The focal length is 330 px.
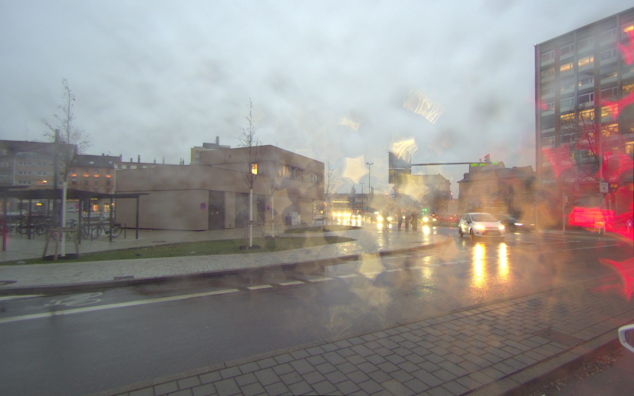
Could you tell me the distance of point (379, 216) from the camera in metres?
28.2

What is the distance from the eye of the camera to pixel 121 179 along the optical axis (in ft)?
86.1

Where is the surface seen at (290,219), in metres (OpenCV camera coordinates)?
(-3.08, 1.98, 34.19)

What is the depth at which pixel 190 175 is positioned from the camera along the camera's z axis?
907 inches

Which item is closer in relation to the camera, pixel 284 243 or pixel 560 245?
pixel 284 243

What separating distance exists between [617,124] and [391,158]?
53.1 ft

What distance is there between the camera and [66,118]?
11.2 metres

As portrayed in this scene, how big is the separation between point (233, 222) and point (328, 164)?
8945 millimetres

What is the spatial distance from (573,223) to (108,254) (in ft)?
98.5

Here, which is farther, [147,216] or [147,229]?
[147,216]

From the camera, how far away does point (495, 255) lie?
1758 centimetres

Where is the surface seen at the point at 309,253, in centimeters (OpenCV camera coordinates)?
(-31, 162, 1028)

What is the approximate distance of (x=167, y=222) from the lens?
78.7 ft

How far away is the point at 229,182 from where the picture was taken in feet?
85.8

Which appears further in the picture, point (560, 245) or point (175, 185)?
point (560, 245)

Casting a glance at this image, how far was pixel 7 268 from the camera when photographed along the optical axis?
27.3ft

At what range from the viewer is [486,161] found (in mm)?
28329

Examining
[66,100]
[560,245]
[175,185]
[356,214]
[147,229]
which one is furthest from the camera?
[356,214]

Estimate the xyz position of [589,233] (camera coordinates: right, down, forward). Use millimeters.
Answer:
(20269, 2393, 24407)

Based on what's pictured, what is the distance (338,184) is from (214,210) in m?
9.77

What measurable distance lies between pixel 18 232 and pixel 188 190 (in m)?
9.71

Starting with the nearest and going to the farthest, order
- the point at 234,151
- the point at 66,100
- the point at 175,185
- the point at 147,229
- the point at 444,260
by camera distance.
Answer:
1. the point at 444,260
2. the point at 66,100
3. the point at 147,229
4. the point at 175,185
5. the point at 234,151

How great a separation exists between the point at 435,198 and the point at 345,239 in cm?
6468
